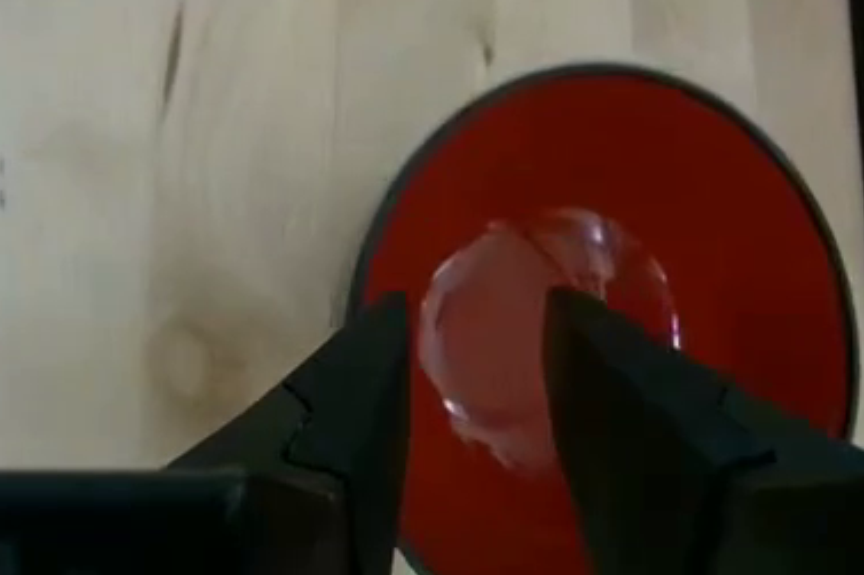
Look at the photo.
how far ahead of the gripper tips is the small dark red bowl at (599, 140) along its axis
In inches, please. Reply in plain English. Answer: The small dark red bowl at (599, 140): 2.7 inches.
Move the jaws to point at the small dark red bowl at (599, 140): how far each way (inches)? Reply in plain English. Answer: I'd say 1.5 inches right and 0.4 inches up.
